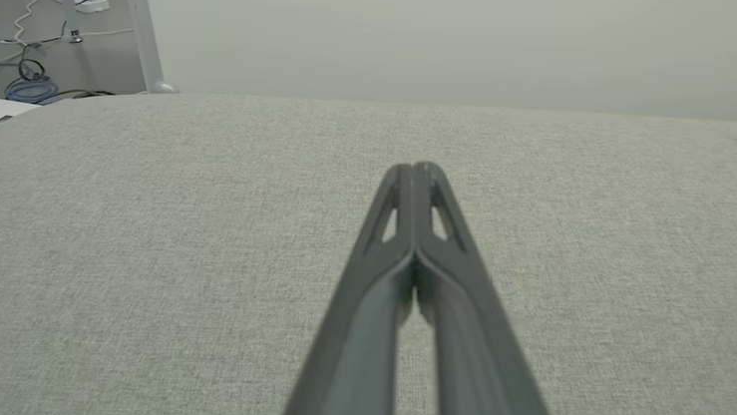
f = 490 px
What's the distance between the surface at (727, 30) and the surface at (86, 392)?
Around 787 mm.
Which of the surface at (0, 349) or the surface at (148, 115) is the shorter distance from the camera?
The surface at (0, 349).
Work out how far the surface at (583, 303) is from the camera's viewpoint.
Around 272 mm.
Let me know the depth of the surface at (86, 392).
Around 235 mm.
